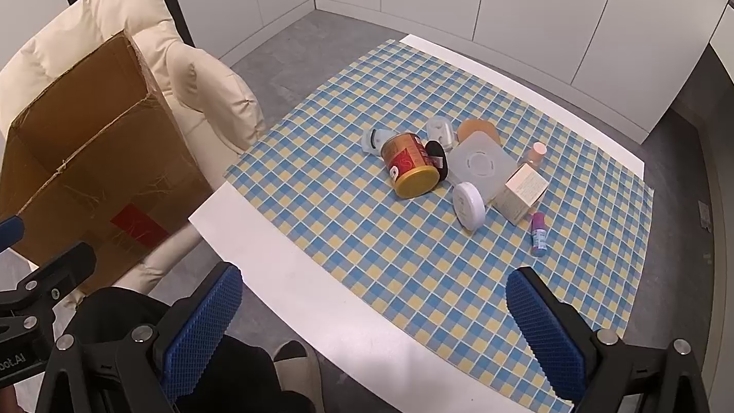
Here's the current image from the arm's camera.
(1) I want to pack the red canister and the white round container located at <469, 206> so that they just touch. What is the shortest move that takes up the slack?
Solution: 2.4 cm.
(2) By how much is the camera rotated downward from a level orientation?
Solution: 62 deg.
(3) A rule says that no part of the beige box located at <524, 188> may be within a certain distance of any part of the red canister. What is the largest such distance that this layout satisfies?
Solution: 7.5 cm.
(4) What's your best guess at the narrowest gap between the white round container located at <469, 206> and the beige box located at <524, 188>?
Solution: 3.6 cm.
